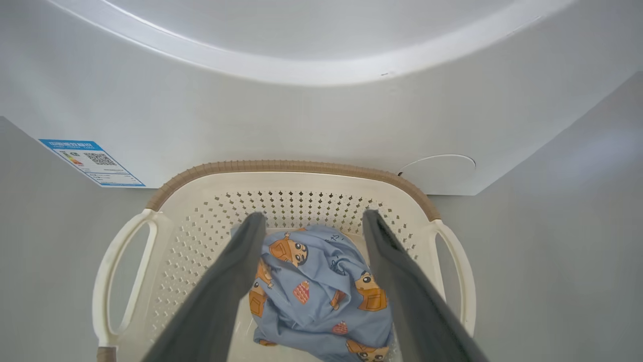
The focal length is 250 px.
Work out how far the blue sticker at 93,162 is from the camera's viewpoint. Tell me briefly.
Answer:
The depth is 300mm.
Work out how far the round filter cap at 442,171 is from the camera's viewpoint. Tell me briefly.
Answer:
The depth is 338mm.
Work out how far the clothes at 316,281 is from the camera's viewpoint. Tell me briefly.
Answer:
The depth is 273mm.
